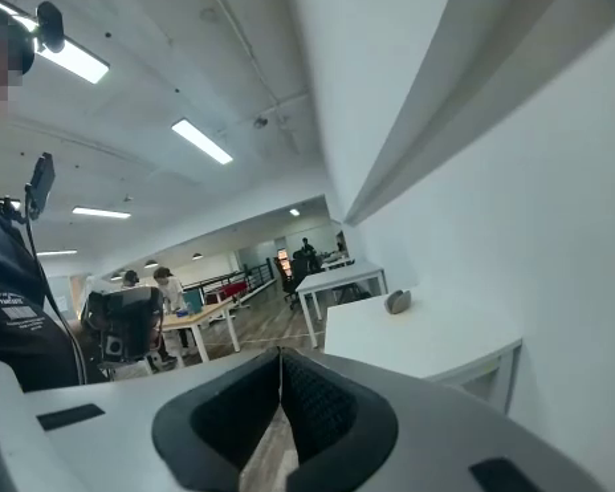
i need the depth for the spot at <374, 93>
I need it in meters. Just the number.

0.693

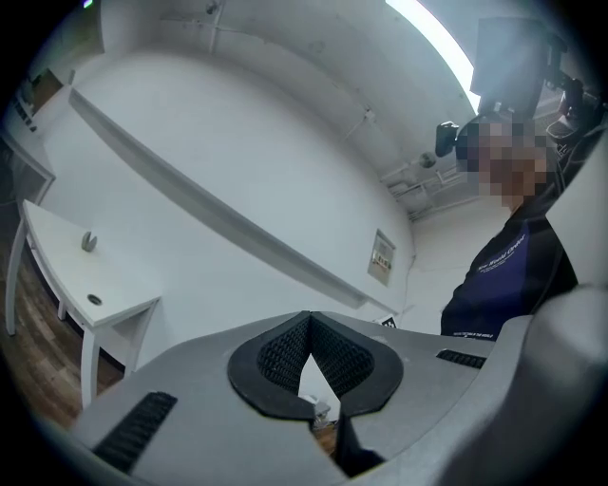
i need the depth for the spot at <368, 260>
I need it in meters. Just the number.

1.439

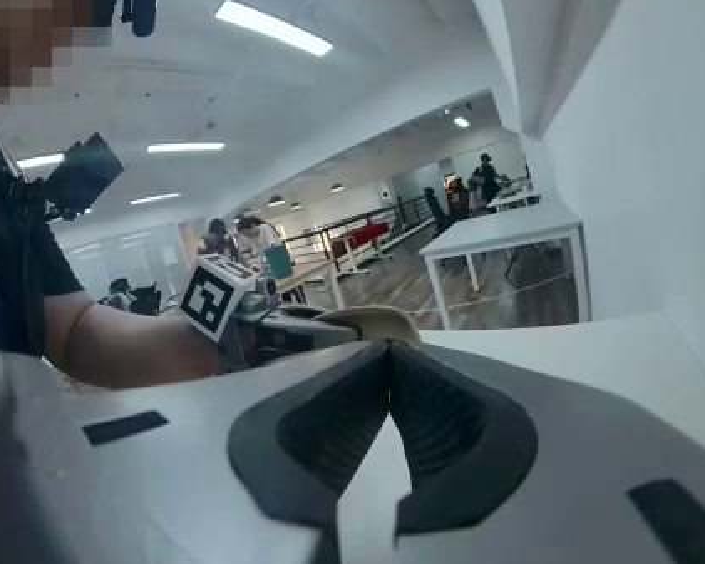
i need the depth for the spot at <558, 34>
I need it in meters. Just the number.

0.368

